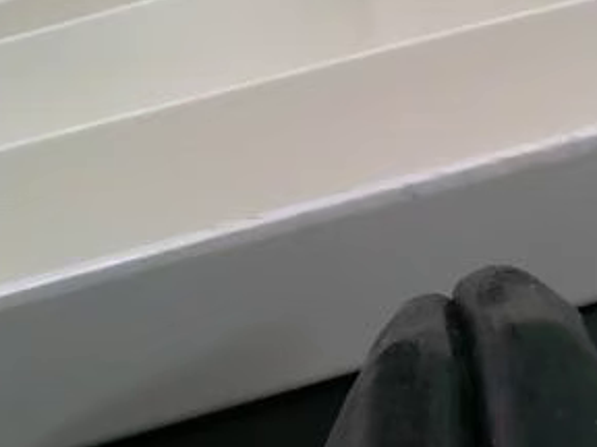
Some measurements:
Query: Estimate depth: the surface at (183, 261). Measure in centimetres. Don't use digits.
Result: Ten centimetres
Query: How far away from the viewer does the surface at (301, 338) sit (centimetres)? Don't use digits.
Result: Twelve centimetres
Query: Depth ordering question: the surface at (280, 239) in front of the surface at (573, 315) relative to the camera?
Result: Nope
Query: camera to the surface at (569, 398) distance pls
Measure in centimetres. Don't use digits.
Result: Six centimetres
